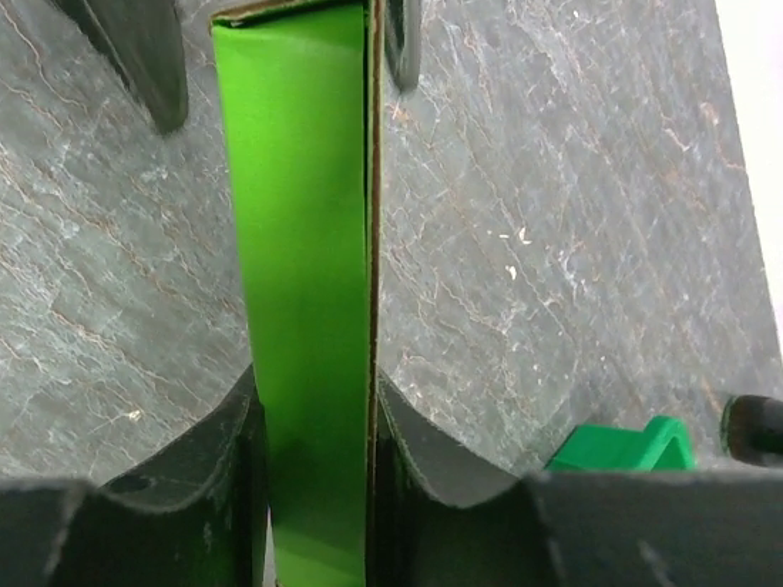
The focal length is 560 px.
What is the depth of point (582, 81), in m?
0.372
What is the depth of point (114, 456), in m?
0.213
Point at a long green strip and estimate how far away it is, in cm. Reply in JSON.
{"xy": [291, 69], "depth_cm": 8.3}
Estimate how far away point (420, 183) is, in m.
0.294
